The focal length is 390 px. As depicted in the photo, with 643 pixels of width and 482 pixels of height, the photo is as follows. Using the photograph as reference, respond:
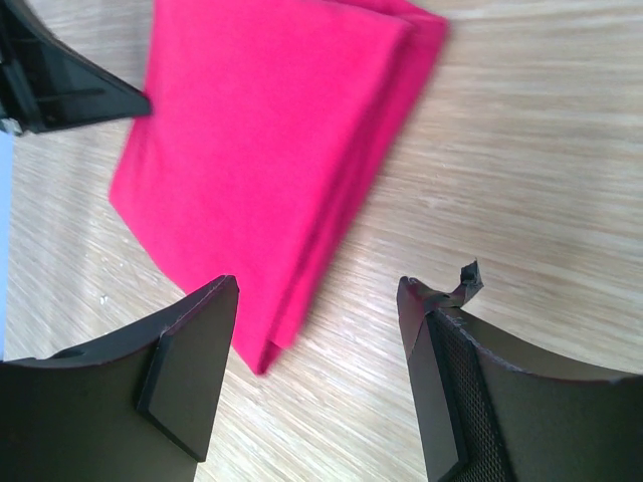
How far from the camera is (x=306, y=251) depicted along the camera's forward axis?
0.23 m

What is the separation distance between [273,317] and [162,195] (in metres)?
0.15

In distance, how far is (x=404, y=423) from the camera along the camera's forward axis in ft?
0.69

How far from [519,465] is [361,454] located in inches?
7.32

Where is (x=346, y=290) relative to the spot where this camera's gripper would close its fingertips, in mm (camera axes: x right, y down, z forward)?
(16, 11, 82)

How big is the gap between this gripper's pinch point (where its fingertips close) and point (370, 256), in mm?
78

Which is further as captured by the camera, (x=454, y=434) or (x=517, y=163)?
(x=517, y=163)

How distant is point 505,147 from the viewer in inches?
6.97

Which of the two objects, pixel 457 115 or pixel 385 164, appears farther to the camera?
pixel 385 164

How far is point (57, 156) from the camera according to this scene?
0.49 m

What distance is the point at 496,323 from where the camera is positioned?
0.594 feet

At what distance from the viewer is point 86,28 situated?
0.43 metres

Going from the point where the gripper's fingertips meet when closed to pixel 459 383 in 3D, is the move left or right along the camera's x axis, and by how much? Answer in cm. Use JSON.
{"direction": "right", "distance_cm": 3.3}

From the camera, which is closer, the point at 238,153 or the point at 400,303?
the point at 400,303

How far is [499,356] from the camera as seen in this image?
0.258 ft

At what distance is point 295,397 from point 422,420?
15.7 centimetres

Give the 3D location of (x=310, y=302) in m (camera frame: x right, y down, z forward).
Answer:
(-0.008, 0.039, 0.248)

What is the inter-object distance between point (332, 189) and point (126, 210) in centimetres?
24.0

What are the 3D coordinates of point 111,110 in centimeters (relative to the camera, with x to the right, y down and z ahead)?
(-16.8, -10.3, 30.8)

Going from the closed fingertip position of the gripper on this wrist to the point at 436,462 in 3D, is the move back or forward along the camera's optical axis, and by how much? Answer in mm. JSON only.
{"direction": "back", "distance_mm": 49}

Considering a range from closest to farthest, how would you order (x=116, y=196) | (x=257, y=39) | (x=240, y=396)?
(x=257, y=39)
(x=240, y=396)
(x=116, y=196)

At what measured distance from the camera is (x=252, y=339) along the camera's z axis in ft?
0.84

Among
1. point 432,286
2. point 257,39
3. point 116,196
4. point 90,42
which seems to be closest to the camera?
point 432,286

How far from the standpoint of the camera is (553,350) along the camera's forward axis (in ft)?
0.55

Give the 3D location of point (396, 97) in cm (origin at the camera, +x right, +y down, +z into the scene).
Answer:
(3.8, -7.3, 20.2)

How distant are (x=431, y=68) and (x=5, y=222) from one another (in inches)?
28.03

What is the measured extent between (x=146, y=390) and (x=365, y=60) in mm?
183
